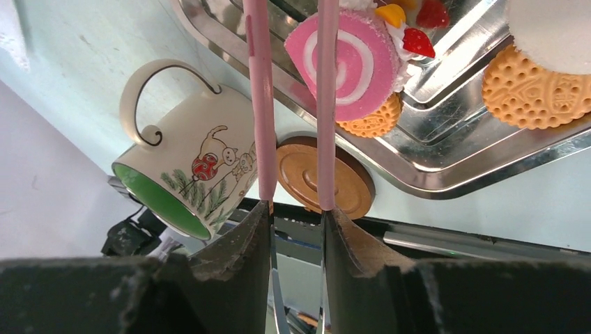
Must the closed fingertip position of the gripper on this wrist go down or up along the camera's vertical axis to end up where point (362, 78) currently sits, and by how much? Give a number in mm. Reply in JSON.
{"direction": "up", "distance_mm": 62}

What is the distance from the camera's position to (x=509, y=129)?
0.567 feet

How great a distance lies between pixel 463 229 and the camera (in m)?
0.260

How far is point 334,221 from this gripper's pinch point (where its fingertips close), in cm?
4.3

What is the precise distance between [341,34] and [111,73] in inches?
13.46

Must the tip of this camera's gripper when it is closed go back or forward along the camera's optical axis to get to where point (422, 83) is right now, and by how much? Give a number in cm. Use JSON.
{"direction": "forward", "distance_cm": 3.0}

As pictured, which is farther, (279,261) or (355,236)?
(279,261)

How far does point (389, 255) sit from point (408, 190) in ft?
0.566

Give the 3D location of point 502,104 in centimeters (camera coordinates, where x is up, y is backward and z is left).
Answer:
(3.2, -15.2, -10.5)

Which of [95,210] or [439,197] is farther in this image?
[95,210]

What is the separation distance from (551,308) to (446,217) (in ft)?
0.827

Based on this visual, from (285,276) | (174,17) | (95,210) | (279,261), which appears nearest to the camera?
(174,17)

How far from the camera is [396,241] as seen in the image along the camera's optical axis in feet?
1.059

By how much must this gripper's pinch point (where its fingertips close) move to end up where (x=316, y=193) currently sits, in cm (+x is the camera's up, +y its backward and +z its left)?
(-1.0, -17.2, -2.0)

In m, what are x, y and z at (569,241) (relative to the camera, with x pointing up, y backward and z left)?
(-0.053, -0.213, -0.195)

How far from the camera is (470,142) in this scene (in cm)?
19.3

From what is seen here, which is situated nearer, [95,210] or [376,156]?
[376,156]

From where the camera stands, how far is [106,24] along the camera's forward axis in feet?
0.975

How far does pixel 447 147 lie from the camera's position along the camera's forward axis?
0.673 feet

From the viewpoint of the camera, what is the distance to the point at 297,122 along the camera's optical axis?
26.3 cm

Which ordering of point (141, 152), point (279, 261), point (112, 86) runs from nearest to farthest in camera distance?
1. point (141, 152)
2. point (112, 86)
3. point (279, 261)

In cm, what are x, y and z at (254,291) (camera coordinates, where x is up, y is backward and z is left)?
(-3.7, -9.0, 1.3)

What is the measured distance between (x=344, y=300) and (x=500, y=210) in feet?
0.675

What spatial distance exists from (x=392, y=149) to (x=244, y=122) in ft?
0.413

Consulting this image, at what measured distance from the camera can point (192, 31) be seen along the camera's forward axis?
22.8 centimetres

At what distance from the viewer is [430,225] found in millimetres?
279

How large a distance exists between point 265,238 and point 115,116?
46.1 cm
